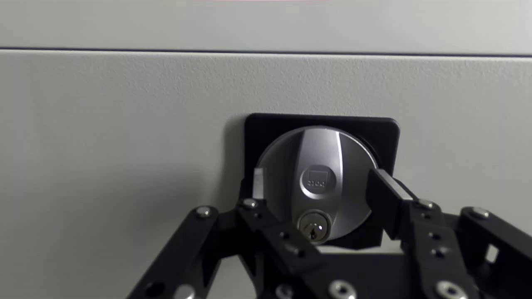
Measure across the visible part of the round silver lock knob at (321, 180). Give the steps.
Real size ≈ 7.7 cm
Edge pixels: (270, 144), (369, 215)
Size in the image = √((369 − 270)² + (215 − 144)²) = 122 px
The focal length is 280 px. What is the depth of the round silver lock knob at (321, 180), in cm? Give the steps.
Distance from the camera = focal length × real size / size in the image = 280 × 7.7 / 122 = 17.7 cm
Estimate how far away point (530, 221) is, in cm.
18.0
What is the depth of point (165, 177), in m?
0.202
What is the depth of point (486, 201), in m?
0.180
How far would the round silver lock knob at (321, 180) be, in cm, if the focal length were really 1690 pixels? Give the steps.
Distance from the camera = focal length × real size / size in the image = 1690 × 7.7 / 122 = 106.7 cm
